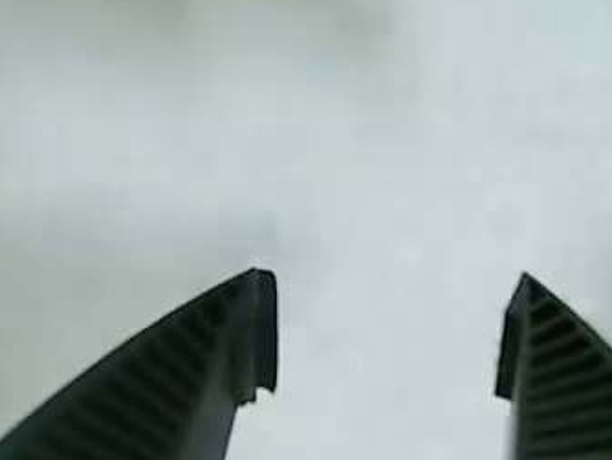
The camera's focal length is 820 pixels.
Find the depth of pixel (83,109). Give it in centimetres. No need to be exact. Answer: 16 cm.
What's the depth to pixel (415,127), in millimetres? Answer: It's roughly 163 mm from the lens.
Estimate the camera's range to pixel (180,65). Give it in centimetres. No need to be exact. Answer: Estimated at 16 cm.
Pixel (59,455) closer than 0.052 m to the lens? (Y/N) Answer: N
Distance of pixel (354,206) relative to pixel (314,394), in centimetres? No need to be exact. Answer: Somewhere around 4 cm.
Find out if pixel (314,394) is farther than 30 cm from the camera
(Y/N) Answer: N
